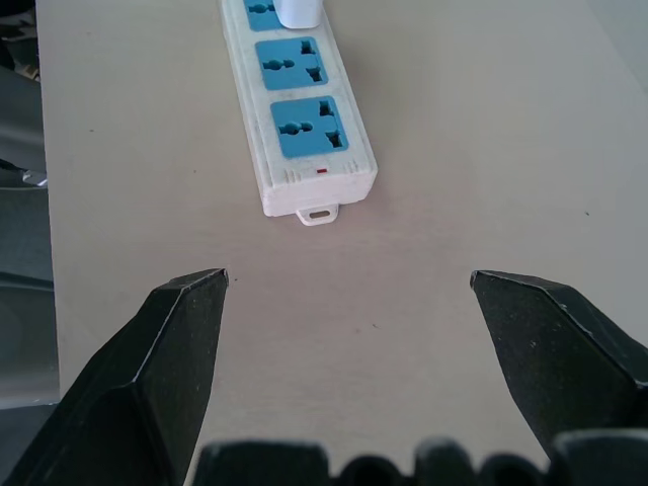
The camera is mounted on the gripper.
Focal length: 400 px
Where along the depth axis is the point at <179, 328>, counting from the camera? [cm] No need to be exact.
7 centimetres.
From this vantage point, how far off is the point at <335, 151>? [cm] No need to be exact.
20 centimetres.
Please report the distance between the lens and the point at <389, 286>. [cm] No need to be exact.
22 centimetres.
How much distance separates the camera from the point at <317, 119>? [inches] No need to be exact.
8 inches.
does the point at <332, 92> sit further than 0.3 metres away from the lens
No.
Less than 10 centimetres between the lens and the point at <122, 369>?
Yes.
